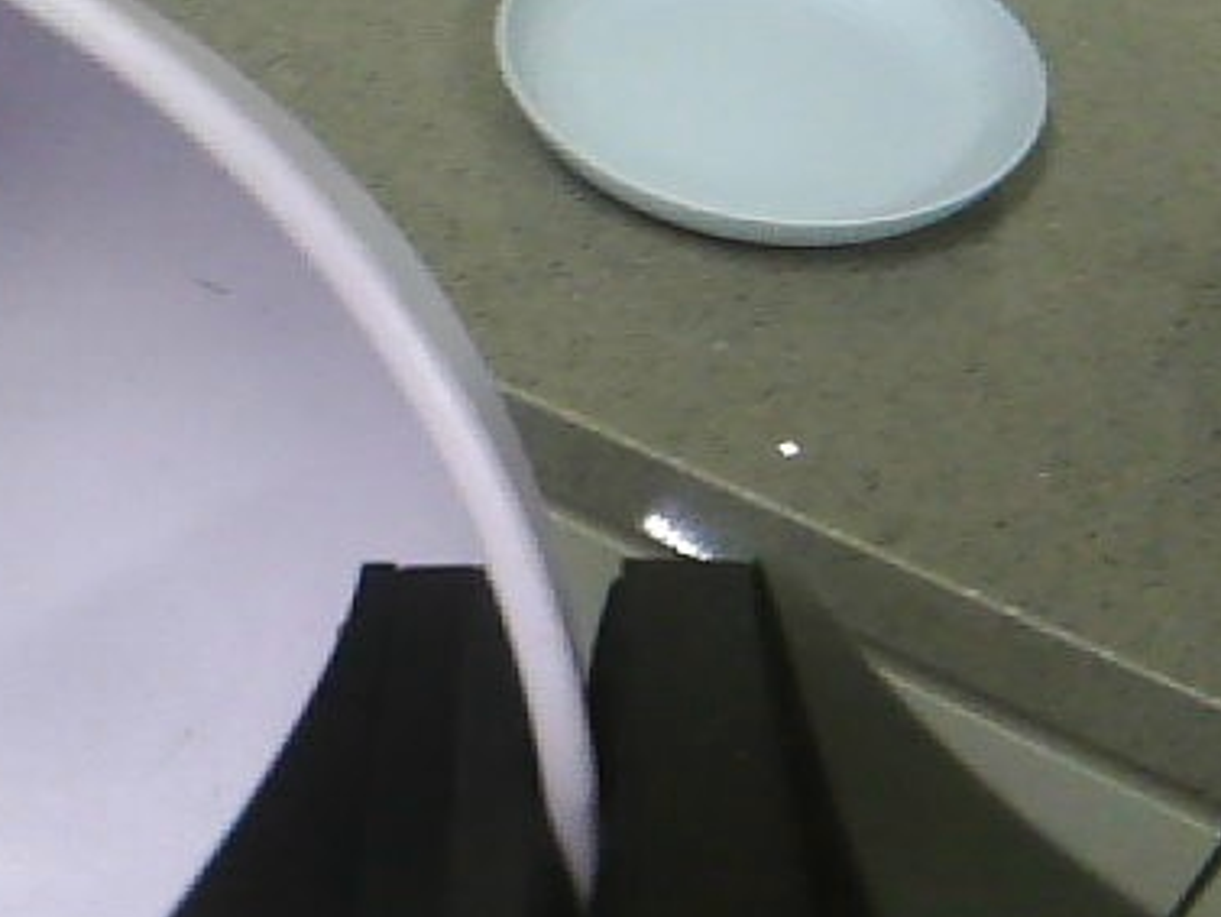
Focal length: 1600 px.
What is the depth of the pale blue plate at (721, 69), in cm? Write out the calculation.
Actual span ~ 22.7 cm
Endpoints: (498, 37), (1043, 115)
Span in pixels = sqrt((1043 - 498)**2 + (115 - 37)**2) = 551 px
Distance = focal length * actual span / span in pixels = 1600 * 22.7 / 551 = 65.9 cm
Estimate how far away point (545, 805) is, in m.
0.091
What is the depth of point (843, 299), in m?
0.598
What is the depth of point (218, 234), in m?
0.142
